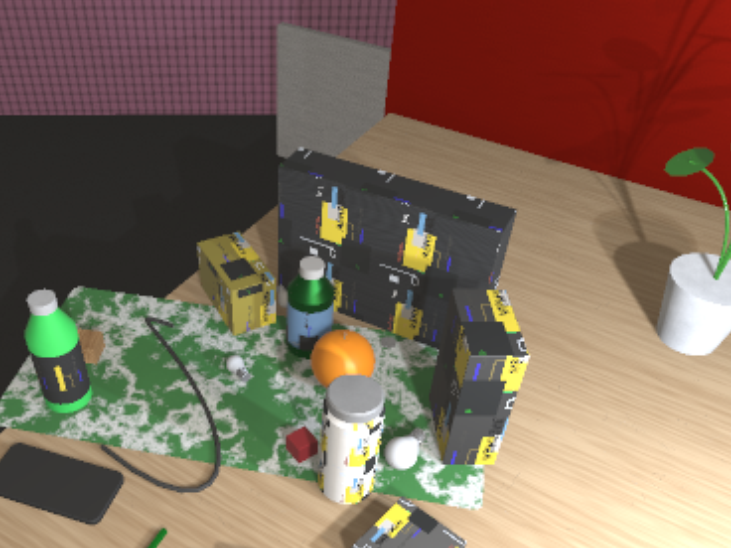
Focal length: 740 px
The box at column 388, row 241 sits 92.9 centimeters from the camera.
Between the box at column 388, row 241 and the bottle at column 308, row 308, the distance is 12.8 centimeters.
The point at column 370, row 302 sits 99.6 centimeters from the camera.
In this photo, of the point at column 334, row 396 and the point at column 531, row 384, the more distant one is the point at column 531, row 384.
From the lens, the bottle at column 308, row 308 is about 90.3 centimeters away.
The camera is separated from the point at column 153, row 318 by 98.3 centimeters.
